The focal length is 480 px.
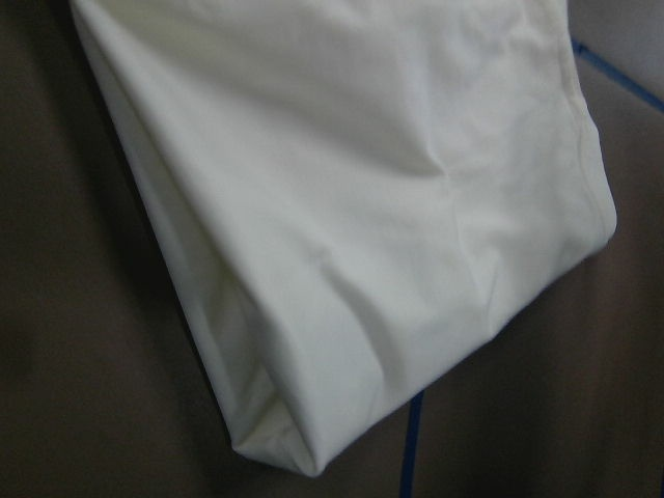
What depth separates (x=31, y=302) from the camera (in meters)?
0.17

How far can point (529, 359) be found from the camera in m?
0.36

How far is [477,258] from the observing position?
295mm

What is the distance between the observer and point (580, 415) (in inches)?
16.21

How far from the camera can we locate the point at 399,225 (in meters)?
0.26

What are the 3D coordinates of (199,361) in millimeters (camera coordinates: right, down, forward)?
(-59, 49, 215)

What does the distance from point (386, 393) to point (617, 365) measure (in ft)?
1.00

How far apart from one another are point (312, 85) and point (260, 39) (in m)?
0.03

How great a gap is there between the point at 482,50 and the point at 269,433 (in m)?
0.25

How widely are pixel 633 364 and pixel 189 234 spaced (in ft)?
1.46

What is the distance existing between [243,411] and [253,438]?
0.049 feet

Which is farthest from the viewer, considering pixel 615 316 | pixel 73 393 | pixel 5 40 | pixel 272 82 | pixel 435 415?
pixel 615 316

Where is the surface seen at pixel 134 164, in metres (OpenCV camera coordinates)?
(-0.077, -0.034, 0.188)

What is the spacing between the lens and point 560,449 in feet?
1.31

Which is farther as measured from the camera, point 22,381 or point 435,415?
point 435,415

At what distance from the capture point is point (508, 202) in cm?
32.0

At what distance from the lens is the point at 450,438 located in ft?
1.04

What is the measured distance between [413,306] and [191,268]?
114 millimetres

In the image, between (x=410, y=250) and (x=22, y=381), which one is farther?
(x=410, y=250)

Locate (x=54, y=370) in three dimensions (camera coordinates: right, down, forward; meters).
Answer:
(-0.105, 0.045, 0.182)

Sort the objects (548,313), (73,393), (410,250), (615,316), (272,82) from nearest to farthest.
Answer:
1. (73,393)
2. (272,82)
3. (410,250)
4. (548,313)
5. (615,316)

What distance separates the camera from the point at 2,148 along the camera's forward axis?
6.50 inches

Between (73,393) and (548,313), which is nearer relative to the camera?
(73,393)
